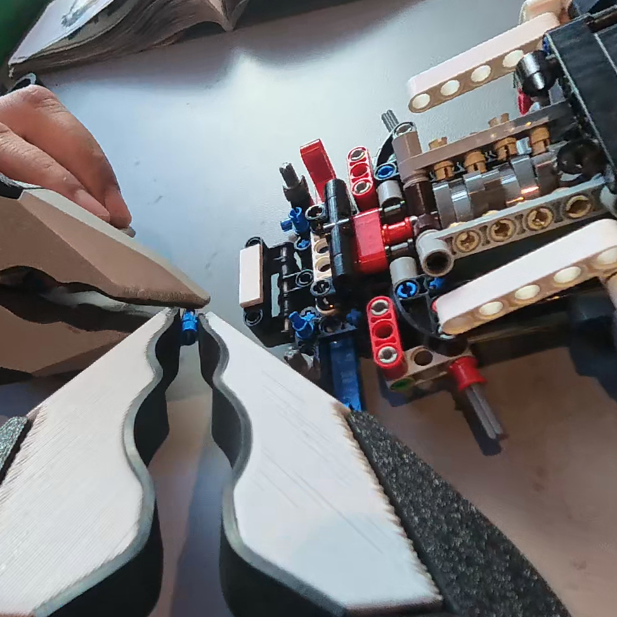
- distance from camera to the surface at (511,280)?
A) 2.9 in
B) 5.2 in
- B
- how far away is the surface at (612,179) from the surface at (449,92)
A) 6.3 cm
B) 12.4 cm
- A
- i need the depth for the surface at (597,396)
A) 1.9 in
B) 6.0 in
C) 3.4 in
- B
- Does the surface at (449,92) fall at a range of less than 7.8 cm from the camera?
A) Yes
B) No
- B
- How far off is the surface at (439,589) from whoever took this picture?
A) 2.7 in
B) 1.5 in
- A
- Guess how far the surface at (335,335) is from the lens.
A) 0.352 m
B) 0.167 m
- B
